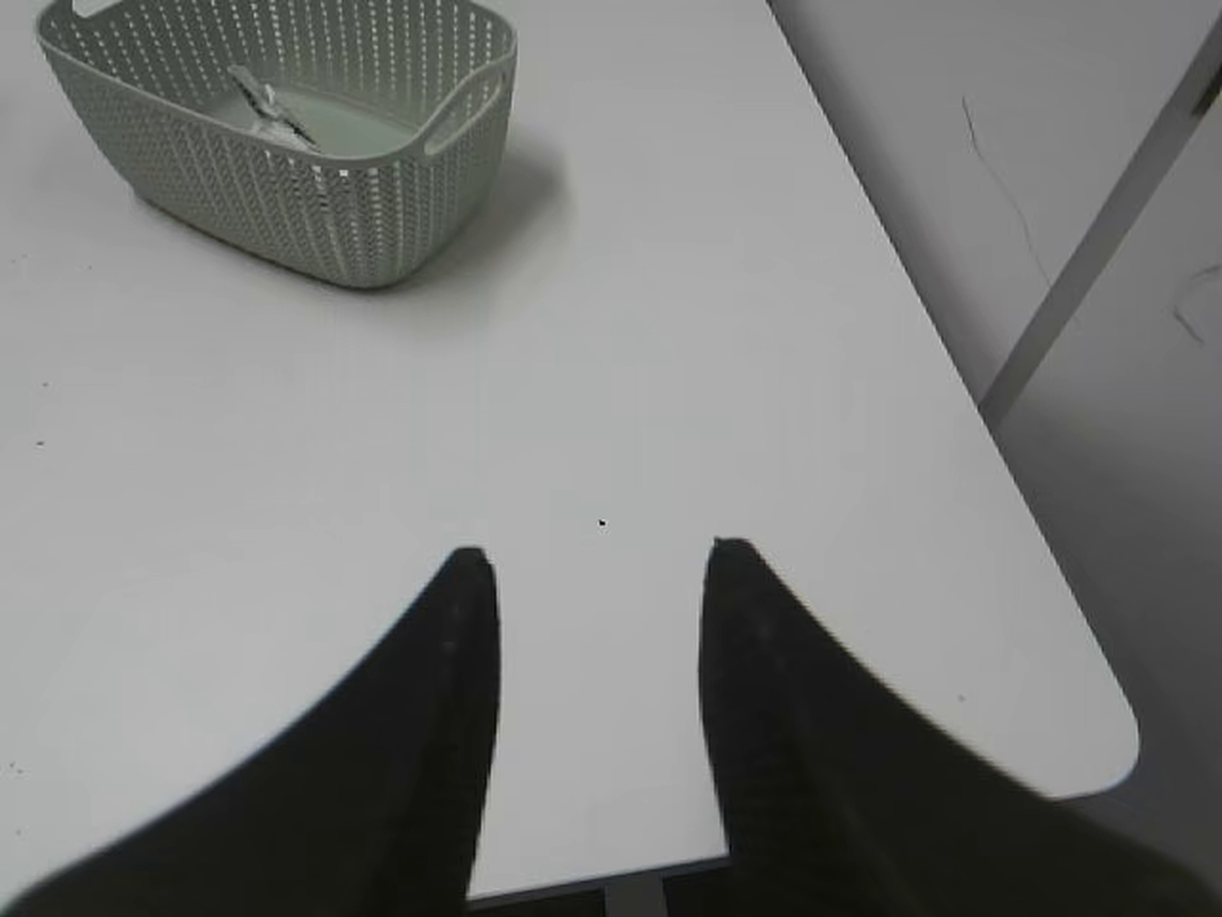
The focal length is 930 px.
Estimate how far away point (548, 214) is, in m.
0.517
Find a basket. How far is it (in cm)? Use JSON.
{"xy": [308, 182], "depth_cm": 40.1}
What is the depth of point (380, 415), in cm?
42.2
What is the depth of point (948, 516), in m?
0.411
